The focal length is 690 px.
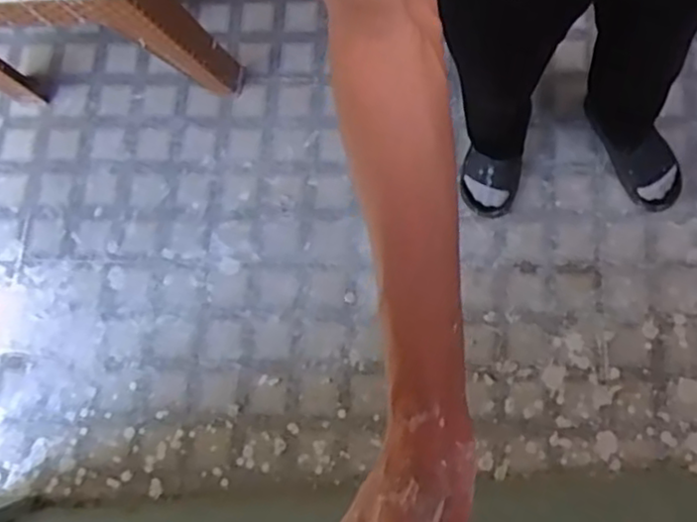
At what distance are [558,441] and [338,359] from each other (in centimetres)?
44.1

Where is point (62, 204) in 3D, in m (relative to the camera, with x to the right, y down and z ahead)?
(-0.576, -0.136, 1.563)

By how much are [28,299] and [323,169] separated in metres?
0.63

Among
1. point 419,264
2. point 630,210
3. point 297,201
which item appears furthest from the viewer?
point 297,201

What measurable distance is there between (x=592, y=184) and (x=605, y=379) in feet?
1.23

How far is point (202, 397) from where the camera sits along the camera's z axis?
4.812 ft

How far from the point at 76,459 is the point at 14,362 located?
221 mm

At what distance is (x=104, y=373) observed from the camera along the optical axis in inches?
58.47

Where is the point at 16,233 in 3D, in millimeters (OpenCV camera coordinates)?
(-653, -77, 1551)

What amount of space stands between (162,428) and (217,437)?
0.10m

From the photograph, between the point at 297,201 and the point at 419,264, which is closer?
the point at 419,264

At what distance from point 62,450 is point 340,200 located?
0.67m

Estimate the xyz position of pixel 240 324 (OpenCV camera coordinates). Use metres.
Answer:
(-0.199, 0.109, 1.473)

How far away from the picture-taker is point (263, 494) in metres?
1.40

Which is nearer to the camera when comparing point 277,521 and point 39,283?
point 277,521

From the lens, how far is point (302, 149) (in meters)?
1.49

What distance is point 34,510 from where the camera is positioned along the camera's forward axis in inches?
55.20

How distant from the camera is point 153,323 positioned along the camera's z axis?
1.50 metres

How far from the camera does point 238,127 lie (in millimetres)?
1524

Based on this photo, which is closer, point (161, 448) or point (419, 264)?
point (419, 264)

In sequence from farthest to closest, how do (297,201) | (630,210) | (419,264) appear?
(297,201) → (630,210) → (419,264)

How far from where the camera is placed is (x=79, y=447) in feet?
4.82

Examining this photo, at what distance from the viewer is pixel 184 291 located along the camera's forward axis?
4.901ft
